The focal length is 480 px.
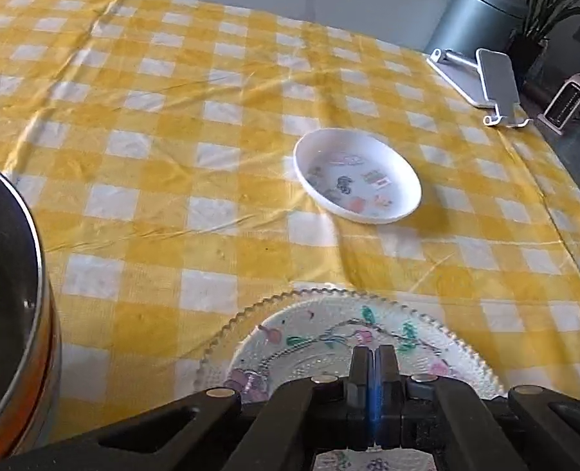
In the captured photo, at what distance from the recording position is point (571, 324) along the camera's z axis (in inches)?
11.74

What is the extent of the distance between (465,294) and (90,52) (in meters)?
0.36

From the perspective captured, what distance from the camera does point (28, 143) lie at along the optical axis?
28.2 cm

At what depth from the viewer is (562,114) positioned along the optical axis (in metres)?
1.51

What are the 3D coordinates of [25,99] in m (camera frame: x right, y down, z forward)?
(-0.202, -0.099, 0.311)

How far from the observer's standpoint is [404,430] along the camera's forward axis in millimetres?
98

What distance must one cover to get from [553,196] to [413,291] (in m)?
0.24

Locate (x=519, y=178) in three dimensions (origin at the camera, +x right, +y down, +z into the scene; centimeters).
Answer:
(21.7, -5.5, 41.8)

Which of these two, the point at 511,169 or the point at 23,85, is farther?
the point at 511,169

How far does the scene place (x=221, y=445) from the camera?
8.4cm

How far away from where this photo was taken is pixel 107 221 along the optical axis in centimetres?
26.0

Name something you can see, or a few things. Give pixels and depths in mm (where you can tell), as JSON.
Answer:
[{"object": "yellow checked tablecloth", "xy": [152, 104], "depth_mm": 344}, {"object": "grey phone stand", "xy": [496, 85], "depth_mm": 483}, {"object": "clear glass plate", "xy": [306, 335]}, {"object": "small white dish", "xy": [357, 175], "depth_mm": 344}]

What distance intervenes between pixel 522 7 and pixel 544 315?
4.391 ft

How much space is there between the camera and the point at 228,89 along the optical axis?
0.38 metres

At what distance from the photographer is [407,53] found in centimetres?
55.6

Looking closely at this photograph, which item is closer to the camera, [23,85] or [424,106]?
[23,85]

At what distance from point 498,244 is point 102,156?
0.29 m

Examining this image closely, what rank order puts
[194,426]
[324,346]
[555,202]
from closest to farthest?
[194,426], [324,346], [555,202]
